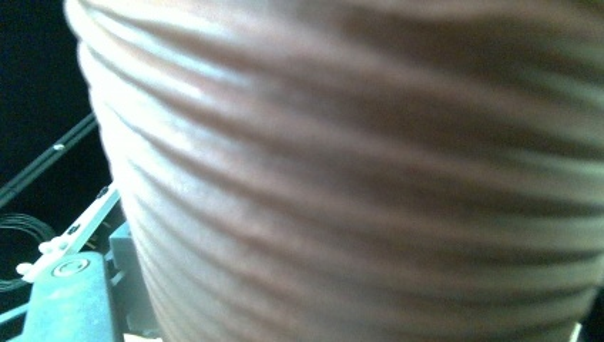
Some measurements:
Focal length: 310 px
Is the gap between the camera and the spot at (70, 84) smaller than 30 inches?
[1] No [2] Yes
1
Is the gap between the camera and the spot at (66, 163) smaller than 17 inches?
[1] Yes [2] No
2
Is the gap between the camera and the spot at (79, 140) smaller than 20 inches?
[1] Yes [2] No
2
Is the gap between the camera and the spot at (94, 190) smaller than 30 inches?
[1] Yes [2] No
2
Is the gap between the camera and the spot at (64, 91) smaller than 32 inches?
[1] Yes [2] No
2
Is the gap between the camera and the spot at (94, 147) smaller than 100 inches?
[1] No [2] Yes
2
